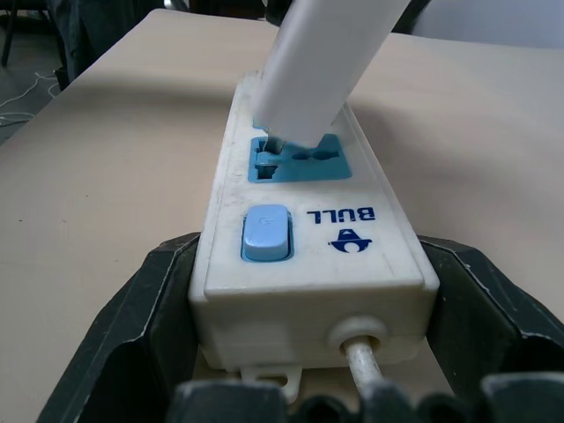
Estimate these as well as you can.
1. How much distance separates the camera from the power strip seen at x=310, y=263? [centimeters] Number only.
7.7
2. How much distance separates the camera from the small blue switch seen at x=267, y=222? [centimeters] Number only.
8.4
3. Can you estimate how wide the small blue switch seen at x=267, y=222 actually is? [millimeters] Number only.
11
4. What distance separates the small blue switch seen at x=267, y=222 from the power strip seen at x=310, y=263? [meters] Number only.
0.015
